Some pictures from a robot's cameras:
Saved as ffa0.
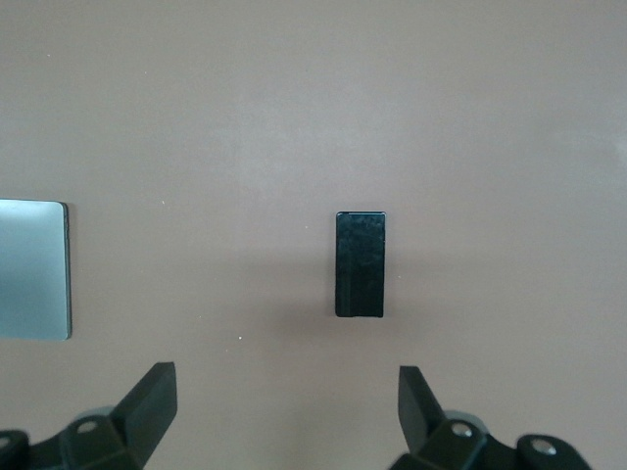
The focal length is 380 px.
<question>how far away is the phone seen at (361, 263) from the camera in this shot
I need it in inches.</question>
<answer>21.6</answer>
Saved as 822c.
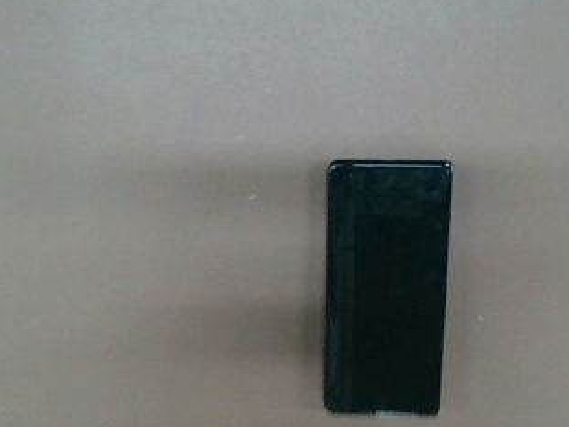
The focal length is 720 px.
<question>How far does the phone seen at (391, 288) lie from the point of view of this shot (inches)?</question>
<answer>16.3</answer>
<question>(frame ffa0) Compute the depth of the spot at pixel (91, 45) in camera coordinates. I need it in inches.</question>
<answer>21.0</answer>
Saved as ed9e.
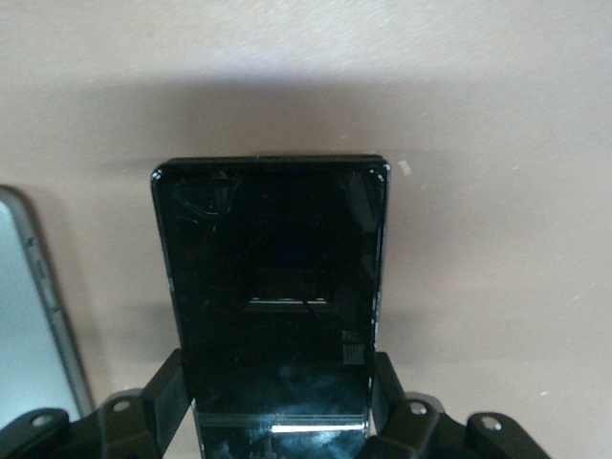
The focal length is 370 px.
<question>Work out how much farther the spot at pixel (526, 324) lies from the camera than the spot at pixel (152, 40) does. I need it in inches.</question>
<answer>1.6</answer>
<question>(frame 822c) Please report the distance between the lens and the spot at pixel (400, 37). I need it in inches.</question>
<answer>15.8</answer>
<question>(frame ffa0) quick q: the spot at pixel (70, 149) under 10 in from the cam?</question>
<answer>no</answer>
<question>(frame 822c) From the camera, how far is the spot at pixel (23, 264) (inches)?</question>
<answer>16.9</answer>
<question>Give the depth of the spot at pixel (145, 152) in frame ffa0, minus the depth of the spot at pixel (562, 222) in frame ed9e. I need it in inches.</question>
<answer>16.0</answer>
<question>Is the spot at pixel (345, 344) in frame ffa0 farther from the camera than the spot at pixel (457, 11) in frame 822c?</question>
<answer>yes</answer>
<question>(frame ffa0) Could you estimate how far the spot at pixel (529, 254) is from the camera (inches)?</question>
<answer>21.9</answer>
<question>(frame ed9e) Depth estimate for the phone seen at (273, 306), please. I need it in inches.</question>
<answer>4.8</answer>
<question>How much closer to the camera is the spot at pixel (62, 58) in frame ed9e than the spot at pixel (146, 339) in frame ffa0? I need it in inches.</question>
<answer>18.1</answer>
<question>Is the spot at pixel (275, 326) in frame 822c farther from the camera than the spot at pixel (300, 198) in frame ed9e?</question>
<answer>yes</answer>
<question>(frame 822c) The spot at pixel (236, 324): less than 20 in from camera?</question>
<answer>yes</answer>
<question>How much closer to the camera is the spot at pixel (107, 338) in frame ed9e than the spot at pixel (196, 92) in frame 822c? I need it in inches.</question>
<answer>9.6</answer>
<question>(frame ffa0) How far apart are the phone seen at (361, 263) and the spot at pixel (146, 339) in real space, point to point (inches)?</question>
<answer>13.7</answer>
